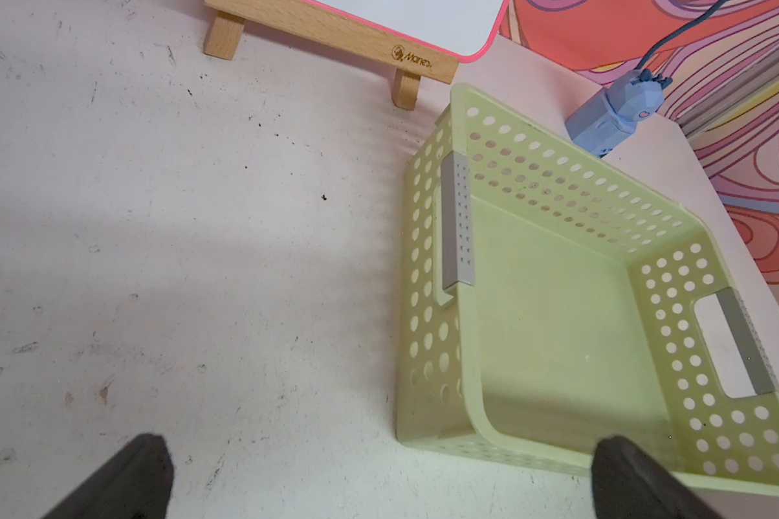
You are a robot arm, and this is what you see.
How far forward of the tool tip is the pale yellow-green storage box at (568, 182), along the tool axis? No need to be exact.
That'd be 27 cm.
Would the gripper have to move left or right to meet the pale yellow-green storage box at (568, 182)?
The answer is right.
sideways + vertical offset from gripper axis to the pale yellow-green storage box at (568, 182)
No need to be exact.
Move the gripper 15 cm to the right and 5 cm down.
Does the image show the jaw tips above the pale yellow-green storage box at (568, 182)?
No.
